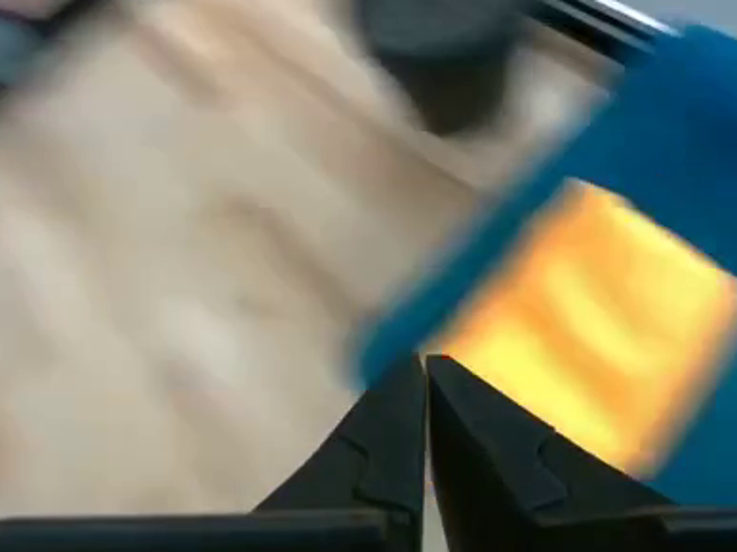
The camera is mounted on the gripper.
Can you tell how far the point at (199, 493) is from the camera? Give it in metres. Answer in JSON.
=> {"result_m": 0.353}
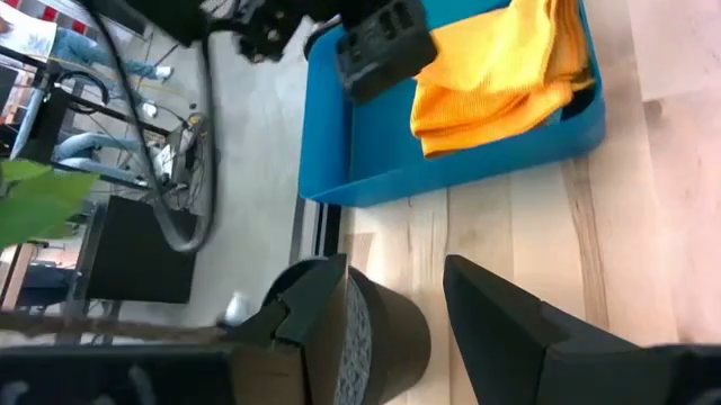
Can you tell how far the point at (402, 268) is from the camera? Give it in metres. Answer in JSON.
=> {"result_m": 0.330}
